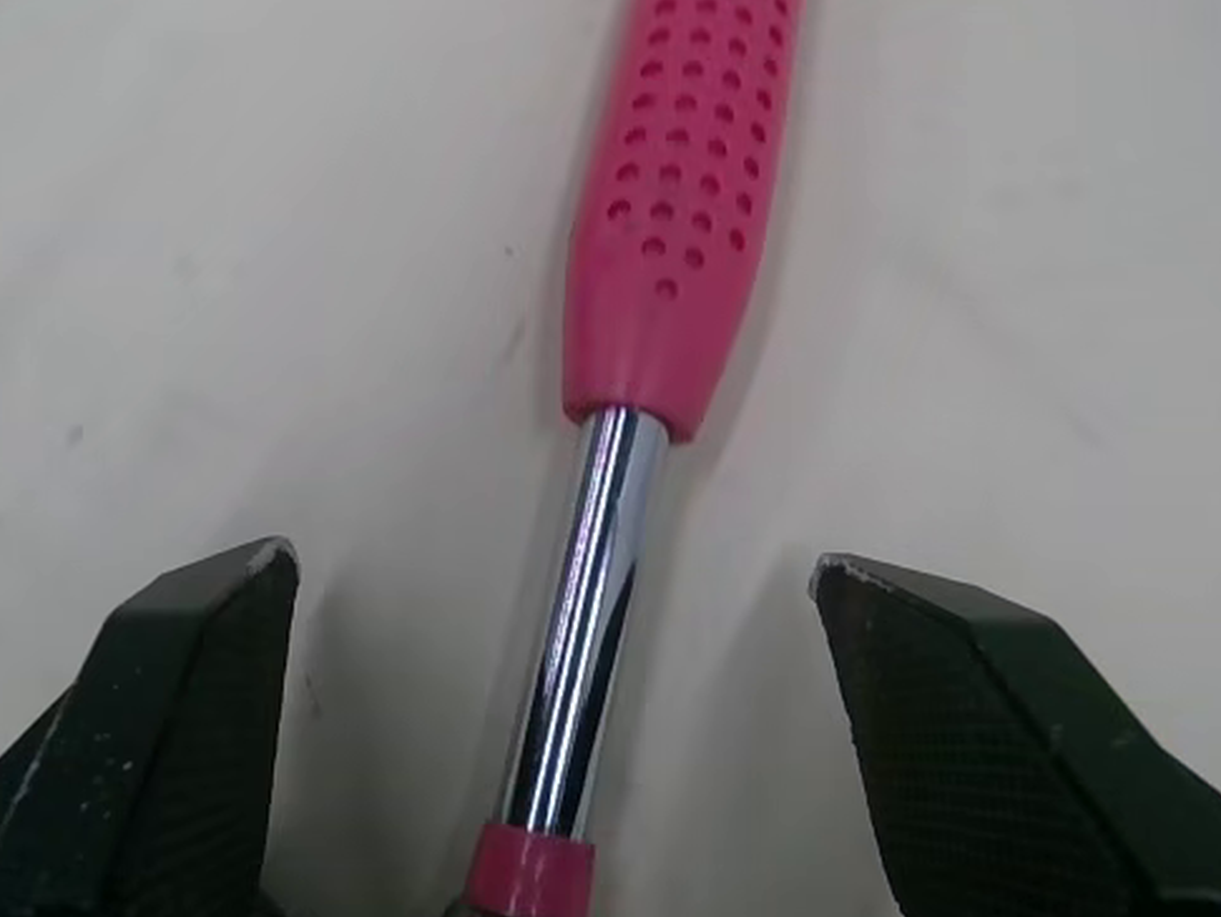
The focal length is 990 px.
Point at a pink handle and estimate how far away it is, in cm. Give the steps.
Location: (672, 224)
Edges: (601, 135), (774, 179)
Size in the image = sqrt((774 - 601)^2 + (179 - 135)^2) = 179 px
Actual size ≈ 2.1 cm
Depth = focal length * actual size / size in the image = 990 * 2.1 / 179 = 11.6 cm
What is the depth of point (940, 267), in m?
0.121
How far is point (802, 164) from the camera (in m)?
0.125
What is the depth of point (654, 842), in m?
0.100
